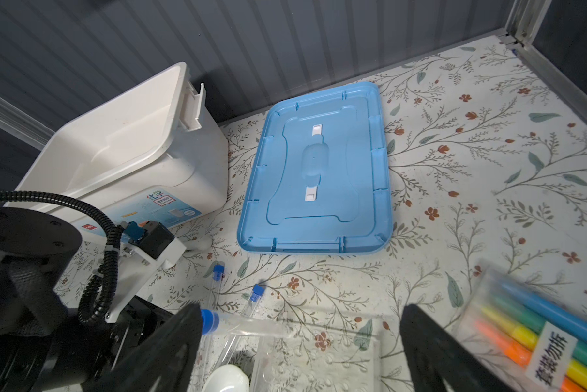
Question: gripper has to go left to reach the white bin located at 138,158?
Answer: Yep

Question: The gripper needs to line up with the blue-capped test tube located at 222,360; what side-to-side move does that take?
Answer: About 10.1 cm to the left, I think.

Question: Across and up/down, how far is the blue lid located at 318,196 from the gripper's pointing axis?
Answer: Go 3.1 cm to the right and 8.4 cm down.

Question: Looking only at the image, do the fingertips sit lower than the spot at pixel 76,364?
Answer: Nope.

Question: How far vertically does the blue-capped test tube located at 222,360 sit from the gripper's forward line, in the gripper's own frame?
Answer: Moving 22.8 cm down aligns it.

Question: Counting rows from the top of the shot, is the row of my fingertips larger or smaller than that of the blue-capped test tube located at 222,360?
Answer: The row number is smaller for the fingertips.

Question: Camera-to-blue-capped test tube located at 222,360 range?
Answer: It's roughly 28.8 cm from the lens.

